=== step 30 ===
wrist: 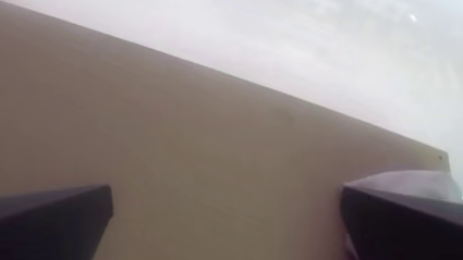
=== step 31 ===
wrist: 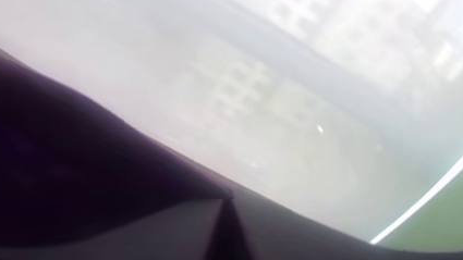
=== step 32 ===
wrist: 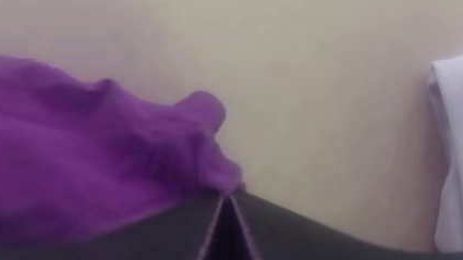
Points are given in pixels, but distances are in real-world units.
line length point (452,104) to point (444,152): 3cm.
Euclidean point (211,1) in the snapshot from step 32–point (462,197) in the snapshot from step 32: 16cm.
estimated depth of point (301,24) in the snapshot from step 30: 68cm.
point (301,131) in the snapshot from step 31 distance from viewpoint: 77cm.
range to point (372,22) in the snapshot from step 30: 63cm.
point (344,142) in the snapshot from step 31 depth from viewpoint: 76cm.
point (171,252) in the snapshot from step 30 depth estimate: 39cm.
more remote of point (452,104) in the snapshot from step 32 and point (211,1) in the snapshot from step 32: Point (211,1) in the snapshot from step 32.
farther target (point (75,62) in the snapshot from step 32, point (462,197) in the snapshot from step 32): Point (75,62) in the snapshot from step 32.
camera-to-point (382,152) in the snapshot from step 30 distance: 55cm.
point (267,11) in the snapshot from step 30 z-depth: 67cm.
